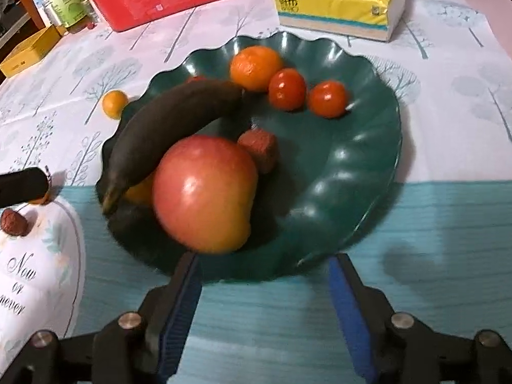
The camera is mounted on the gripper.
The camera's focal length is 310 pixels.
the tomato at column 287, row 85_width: 29mm
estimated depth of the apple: 152mm
